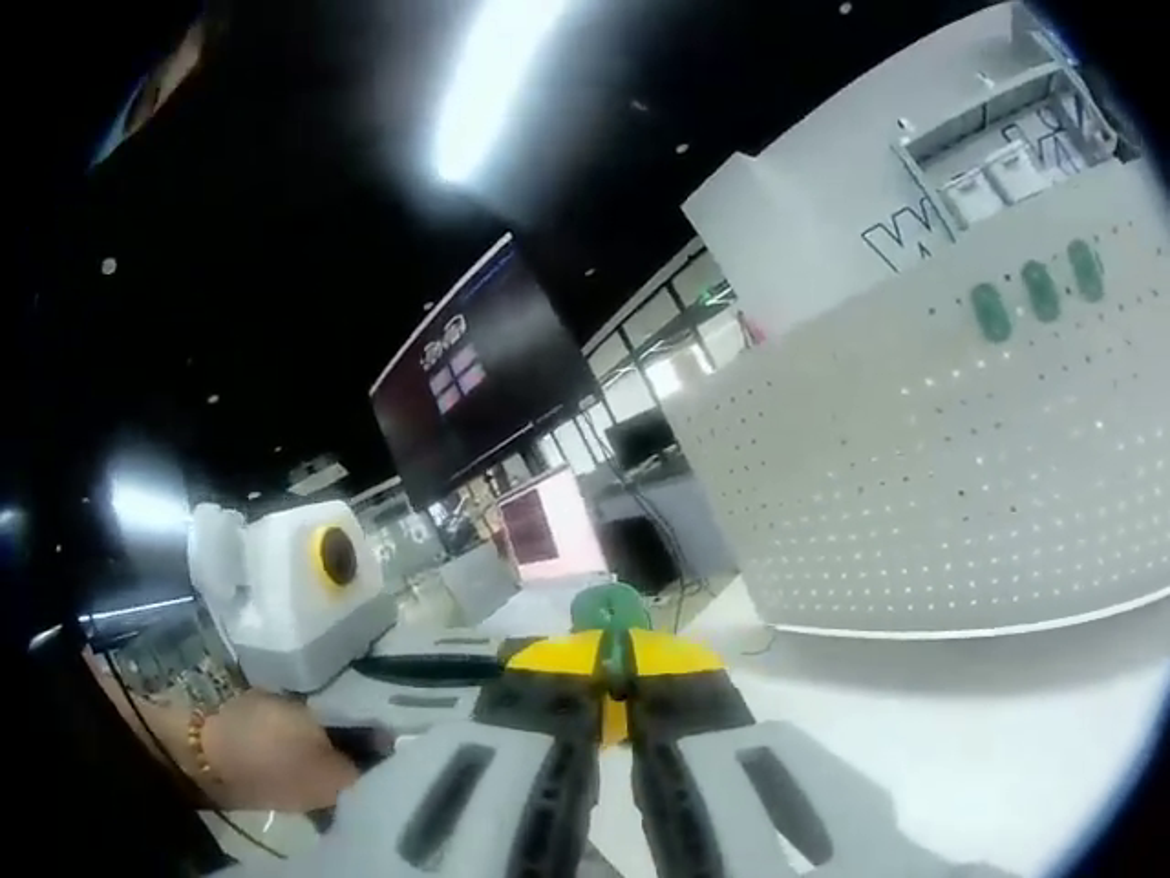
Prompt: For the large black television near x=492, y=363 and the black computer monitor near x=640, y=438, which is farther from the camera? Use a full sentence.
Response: Ranking the large black television near x=492, y=363 and the black computer monitor near x=640, y=438 by depth, the farther comes out as the black computer monitor.

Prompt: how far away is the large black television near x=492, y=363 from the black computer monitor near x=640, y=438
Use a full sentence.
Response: Measured in 3D, the distance from the black computer monitor near x=640, y=438 to the large black television near x=492, y=363 is 253.3 centimeters.

